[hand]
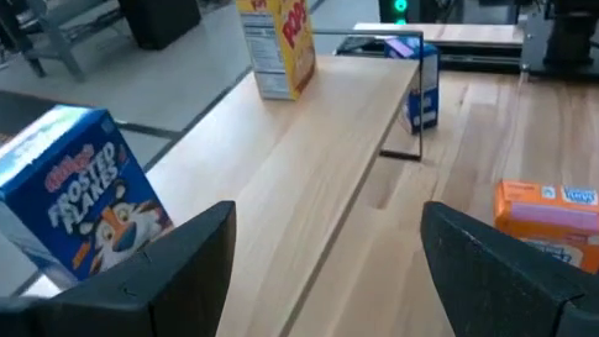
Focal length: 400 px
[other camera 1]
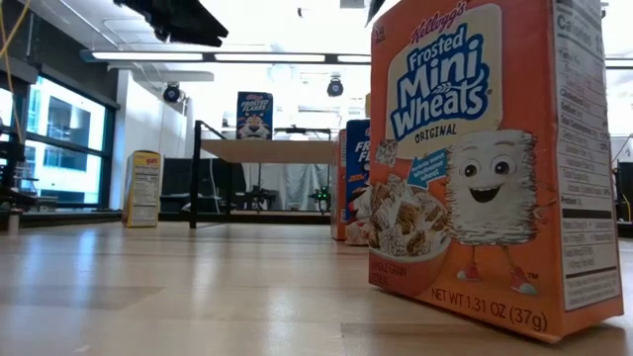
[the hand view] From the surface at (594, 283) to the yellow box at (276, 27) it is 34.4 cm.
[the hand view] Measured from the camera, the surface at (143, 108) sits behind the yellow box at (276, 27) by 222.7 cm.
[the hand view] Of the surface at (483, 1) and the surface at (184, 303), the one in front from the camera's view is the surface at (184, 303).
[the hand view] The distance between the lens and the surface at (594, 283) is 6.5 cm.
